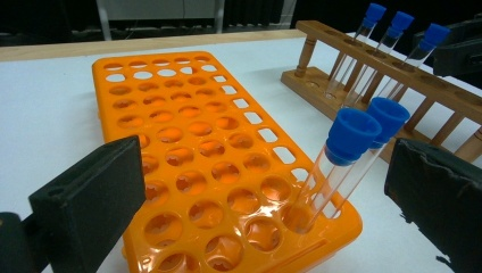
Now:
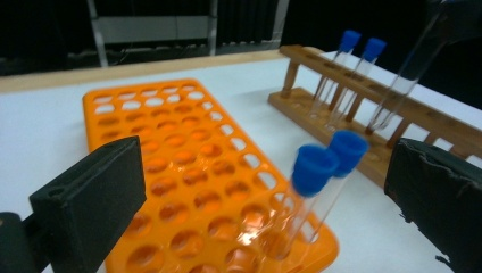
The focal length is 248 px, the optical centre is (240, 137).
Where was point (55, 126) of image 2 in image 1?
[63, 96]
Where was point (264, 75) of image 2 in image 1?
[276, 54]
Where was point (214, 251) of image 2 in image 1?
[234, 223]
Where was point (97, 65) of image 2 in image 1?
[102, 40]
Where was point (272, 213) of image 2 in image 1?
[293, 187]
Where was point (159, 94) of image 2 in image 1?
[171, 66]
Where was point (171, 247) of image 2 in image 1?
[189, 217]
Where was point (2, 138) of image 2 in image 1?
[10, 105]
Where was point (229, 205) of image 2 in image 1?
[248, 177]
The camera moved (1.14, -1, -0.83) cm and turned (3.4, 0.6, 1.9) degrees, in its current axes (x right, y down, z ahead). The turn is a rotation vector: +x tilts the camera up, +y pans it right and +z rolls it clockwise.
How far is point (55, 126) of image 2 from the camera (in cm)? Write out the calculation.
Match in image 1: (63, 96)
Lens distortion: small
Without the rotation = (63, 96) rotated by (-3.4, -0.6, -1.9) degrees = (59, 117)
Shift in y = 117 - 126 = -9 px, too small to triangulate
Depth by eye ≈ 27.3 cm
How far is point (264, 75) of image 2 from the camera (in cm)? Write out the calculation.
Match in image 1: (276, 54)
Lens distortion: small
Without the rotation = (276, 54) rotated by (-3.4, -0.6, -1.9) degrees = (270, 69)
Shift in x = 270 - 264 = 6 px, too small to triangulate
Depth by eye ≈ 45.6 cm
